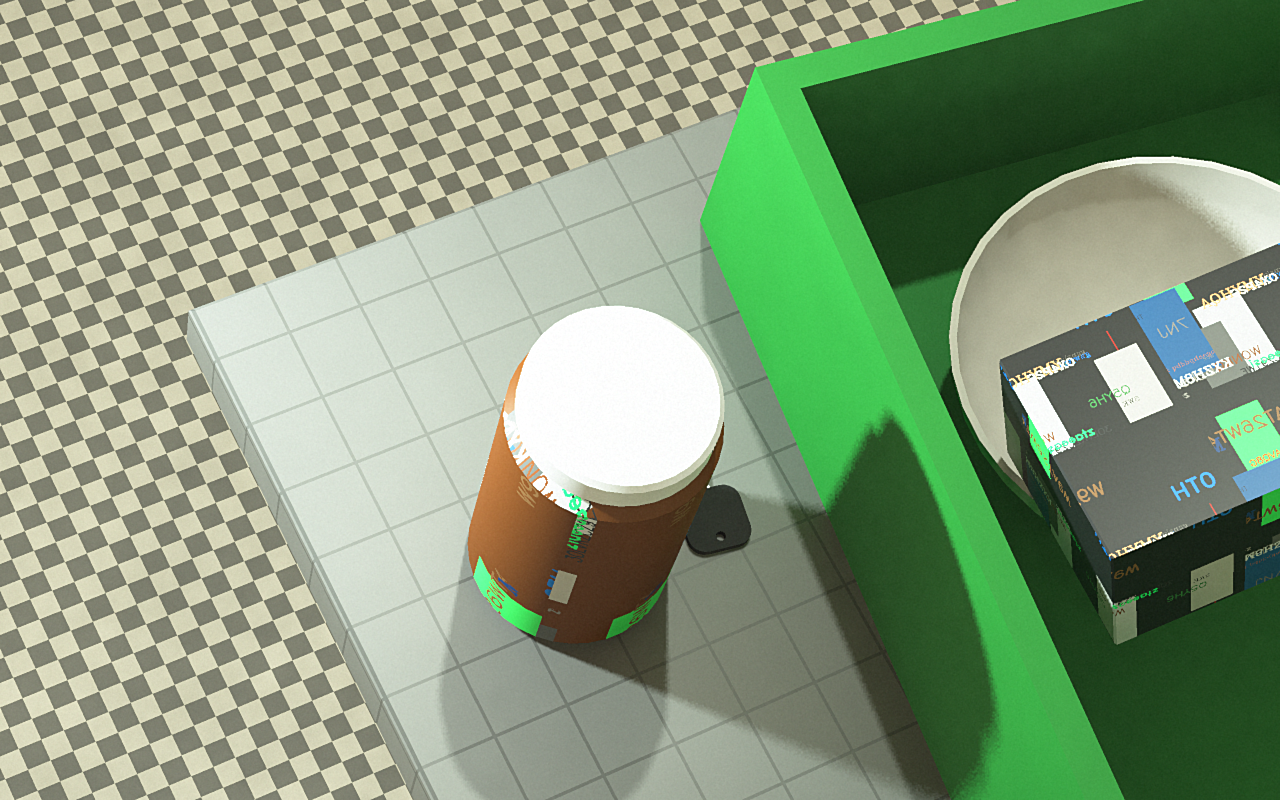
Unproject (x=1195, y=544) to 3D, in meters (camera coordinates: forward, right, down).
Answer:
(1.121, 0.198, 0.051)

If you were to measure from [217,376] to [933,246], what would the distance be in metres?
0.302

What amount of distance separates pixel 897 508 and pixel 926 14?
4.321 ft

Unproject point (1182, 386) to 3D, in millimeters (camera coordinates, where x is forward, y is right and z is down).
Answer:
(1140, 196, -5)

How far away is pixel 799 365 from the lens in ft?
4.065

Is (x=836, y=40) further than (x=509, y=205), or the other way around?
(x=836, y=40)

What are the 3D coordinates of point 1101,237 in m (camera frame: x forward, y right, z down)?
(1.292, 0.189, -0.067)

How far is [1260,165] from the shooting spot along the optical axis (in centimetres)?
135.7

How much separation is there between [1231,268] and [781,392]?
0.197 meters

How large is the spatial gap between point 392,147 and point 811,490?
3.652 feet

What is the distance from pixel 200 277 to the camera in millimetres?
2248

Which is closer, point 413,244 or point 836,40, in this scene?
point 413,244

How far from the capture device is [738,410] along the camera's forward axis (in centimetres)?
126.8

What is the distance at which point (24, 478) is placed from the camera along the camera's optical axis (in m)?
2.159

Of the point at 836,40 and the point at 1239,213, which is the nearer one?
the point at 1239,213

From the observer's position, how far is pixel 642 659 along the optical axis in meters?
1.215

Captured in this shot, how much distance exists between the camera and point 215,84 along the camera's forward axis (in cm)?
231.9

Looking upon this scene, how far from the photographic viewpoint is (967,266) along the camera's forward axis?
4.091ft

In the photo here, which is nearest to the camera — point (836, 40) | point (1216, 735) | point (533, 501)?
point (533, 501)

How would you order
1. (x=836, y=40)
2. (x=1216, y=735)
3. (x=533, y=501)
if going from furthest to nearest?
(x=836, y=40)
(x=1216, y=735)
(x=533, y=501)

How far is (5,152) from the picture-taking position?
2.267 meters

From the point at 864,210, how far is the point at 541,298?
144 mm

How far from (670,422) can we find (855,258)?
0.113 metres
